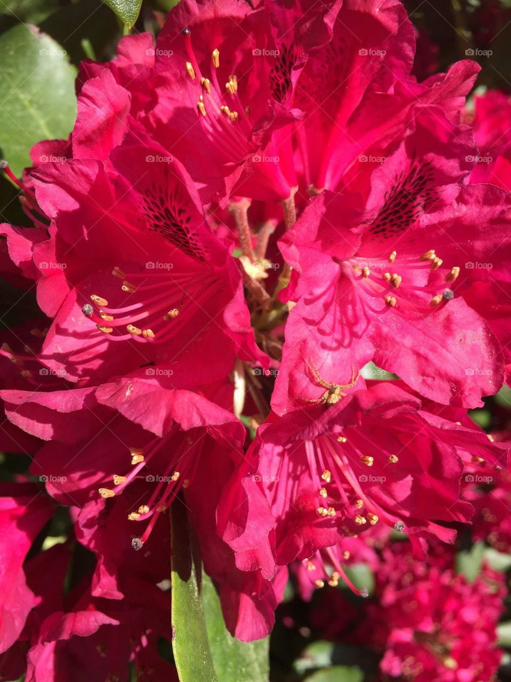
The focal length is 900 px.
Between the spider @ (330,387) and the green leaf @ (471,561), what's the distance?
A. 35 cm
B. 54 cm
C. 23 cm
C
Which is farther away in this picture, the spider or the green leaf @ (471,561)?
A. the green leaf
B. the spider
A
